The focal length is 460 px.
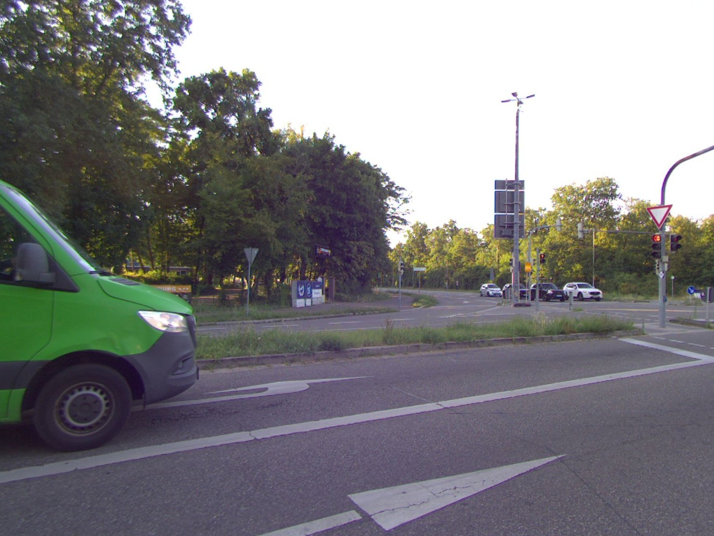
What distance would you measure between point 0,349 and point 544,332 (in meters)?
10.5

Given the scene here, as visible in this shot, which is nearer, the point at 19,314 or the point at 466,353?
the point at 19,314

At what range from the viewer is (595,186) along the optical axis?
3033 inches

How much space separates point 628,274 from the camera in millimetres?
65397

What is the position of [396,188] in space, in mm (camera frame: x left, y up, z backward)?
(-5991, 11507, -68860)

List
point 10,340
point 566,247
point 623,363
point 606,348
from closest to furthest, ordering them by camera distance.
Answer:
point 10,340
point 623,363
point 606,348
point 566,247

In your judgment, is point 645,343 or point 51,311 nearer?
point 51,311

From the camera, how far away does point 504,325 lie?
1121 cm

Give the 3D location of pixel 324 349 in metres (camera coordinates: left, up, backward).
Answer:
(0.57, -1.40, -8.15)

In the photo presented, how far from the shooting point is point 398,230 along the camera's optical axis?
216 ft

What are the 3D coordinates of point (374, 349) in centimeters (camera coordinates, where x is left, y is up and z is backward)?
(-34, -149, -873)

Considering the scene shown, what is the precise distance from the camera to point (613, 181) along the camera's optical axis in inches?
3051

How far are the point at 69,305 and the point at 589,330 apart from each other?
11.8 metres

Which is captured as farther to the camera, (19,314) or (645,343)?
(645,343)

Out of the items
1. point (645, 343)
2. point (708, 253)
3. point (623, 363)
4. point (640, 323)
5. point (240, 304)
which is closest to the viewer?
point (623, 363)

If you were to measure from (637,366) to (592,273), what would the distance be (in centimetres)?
7188

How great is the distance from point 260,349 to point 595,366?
18.5 ft

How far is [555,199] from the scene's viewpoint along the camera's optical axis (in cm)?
7860

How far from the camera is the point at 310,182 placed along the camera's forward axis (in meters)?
37.2

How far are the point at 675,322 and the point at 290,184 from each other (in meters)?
23.0

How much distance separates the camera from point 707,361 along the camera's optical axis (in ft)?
25.8

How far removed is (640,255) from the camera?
7477 centimetres

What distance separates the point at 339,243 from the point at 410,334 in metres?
29.1
